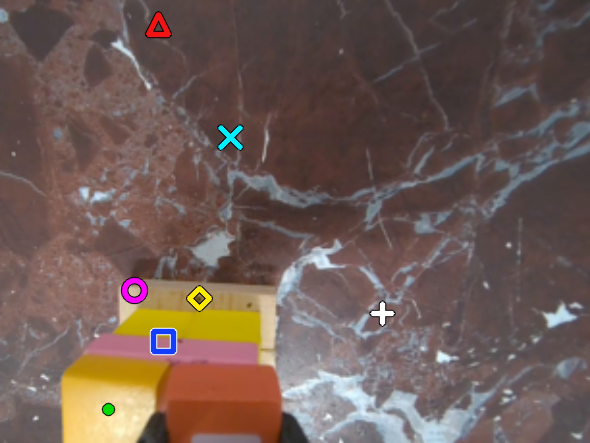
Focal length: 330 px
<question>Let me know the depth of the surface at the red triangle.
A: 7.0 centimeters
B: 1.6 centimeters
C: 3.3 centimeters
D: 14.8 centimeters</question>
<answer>D</answer>
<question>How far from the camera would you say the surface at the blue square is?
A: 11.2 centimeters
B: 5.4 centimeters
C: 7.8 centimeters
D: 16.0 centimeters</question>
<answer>A</answer>
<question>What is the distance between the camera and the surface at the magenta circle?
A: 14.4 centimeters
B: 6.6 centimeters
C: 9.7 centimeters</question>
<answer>A</answer>
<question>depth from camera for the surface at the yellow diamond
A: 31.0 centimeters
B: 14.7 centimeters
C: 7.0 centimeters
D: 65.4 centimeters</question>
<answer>B</answer>
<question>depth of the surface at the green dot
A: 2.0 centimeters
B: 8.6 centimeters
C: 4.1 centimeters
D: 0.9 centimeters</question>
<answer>B</answer>
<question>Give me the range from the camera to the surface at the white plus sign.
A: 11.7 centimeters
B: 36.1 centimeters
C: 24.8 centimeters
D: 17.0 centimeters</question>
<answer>D</answer>
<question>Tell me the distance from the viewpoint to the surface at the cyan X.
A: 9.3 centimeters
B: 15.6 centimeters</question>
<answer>B</answer>
